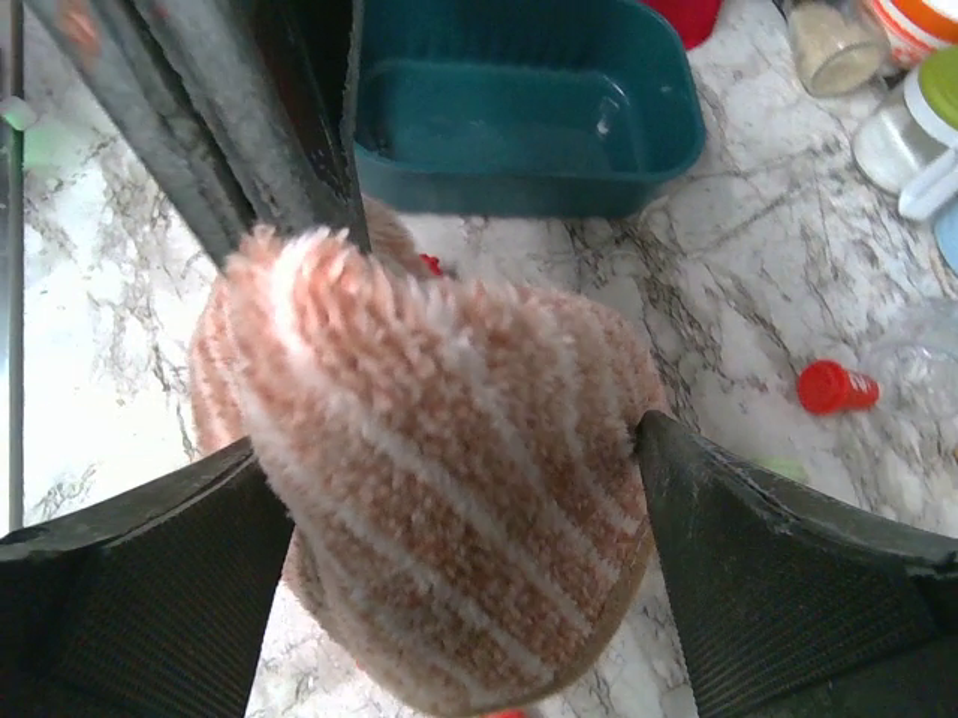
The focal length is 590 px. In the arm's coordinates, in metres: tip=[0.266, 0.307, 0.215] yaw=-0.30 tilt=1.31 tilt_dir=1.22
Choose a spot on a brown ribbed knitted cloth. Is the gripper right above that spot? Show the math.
Brown ribbed knitted cloth: at (437, 425)
Where the gripper would land: (459, 433)
Offset right in the image ≈ -0.009 m
Offset up in the image ≈ -0.011 m
Image right, in the arm's axes = (cos(yaw), sin(yaw)) = (cos(-0.30), sin(-0.30)) = (0.955, -0.296)
Image up, in the arm's axes = (-sin(yaw), cos(yaw)) = (0.296, 0.955)
Move = offset right × image right + offset up × image up = -0.009 × (0.955, -0.296) + (-0.011) × (0.296, 0.955) = (-0.012, -0.008) m
Target = tip + move = (0.266, 0.307) + (-0.012, -0.008) = (0.254, 0.299) m
Distance to move = √((-0.012)² + (-0.008)²) = 0.014 m
Lined up (within 0.02 m)? 0.014 < 0.02, so yes
